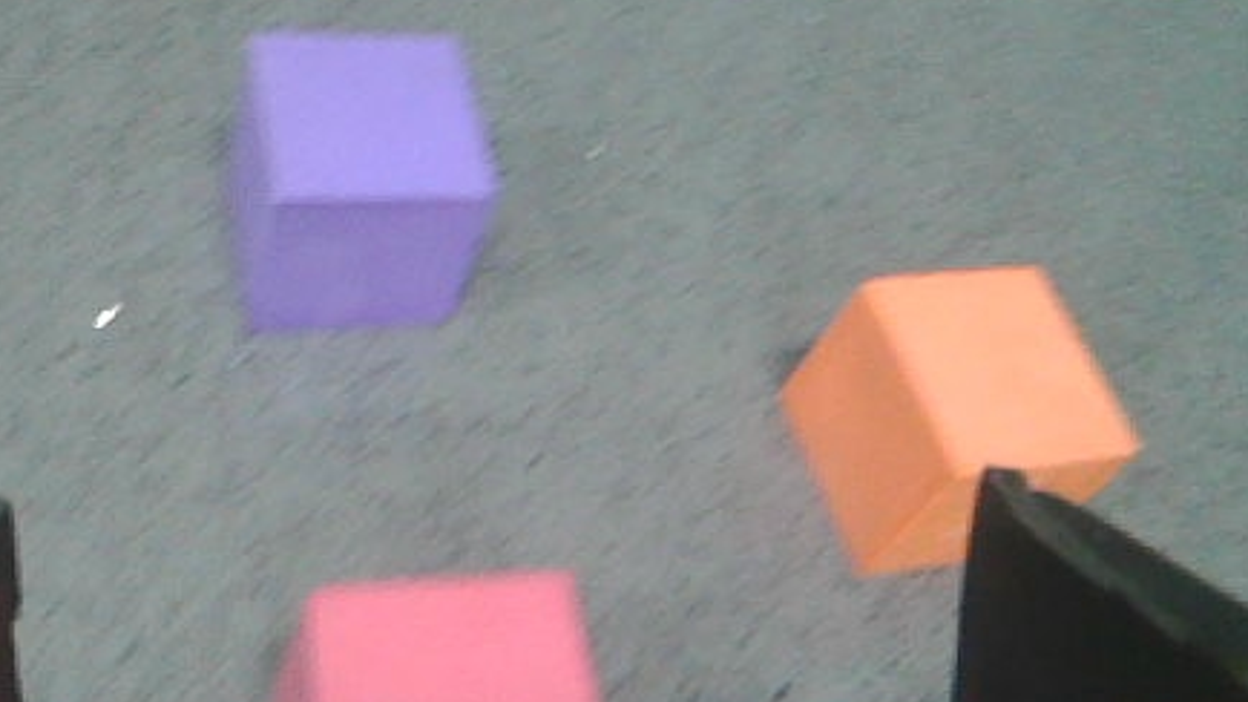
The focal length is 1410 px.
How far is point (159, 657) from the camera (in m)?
0.343
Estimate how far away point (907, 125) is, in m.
0.537
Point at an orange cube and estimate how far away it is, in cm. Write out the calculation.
Position in the image: (938, 381)
Endpoints: (815, 468), (1082, 340)
Size in the image = sqrt((1082 - 815)^2 + (468 - 340)^2) = 296 px
True size: about 8.2 cm
Depth = focal length * true size / size in the image = 1410 * 8.2 / 296 = 39.1 cm
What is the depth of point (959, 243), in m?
0.502
